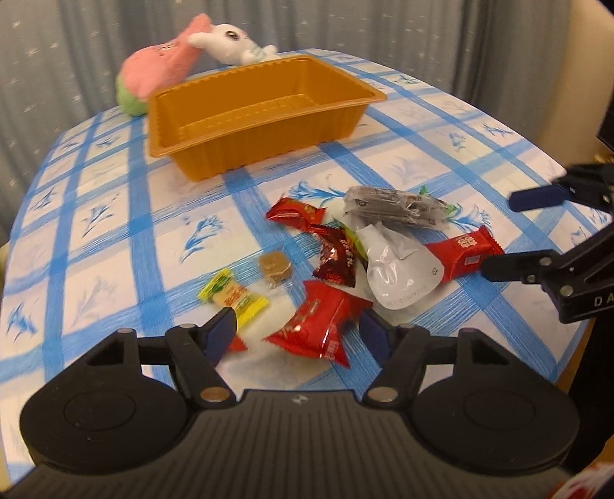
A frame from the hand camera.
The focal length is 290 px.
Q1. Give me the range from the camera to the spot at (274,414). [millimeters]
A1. About 54 millimeters from the camera.

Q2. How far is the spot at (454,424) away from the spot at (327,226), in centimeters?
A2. approx 19.3 centimeters

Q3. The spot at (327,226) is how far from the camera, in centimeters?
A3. Maybe 23.0 centimeters.

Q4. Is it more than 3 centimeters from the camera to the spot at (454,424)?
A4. Yes

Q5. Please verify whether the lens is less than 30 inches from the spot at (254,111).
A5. Yes

